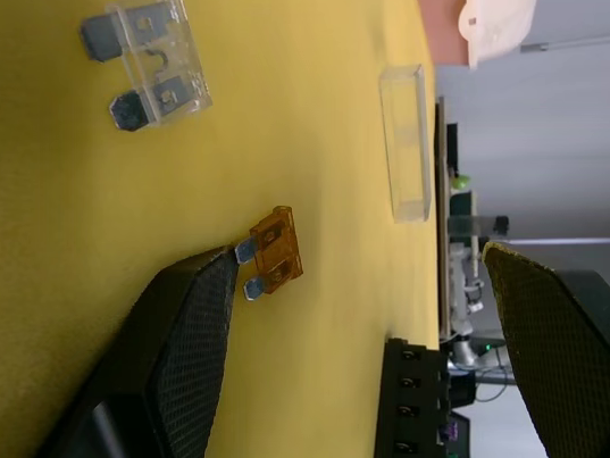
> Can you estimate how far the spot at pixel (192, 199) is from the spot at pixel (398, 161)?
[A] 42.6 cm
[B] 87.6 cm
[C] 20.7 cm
[C]
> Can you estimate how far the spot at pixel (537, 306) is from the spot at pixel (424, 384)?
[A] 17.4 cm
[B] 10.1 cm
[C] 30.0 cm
[A]
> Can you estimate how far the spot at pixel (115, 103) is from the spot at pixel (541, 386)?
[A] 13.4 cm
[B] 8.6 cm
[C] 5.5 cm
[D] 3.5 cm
[B]
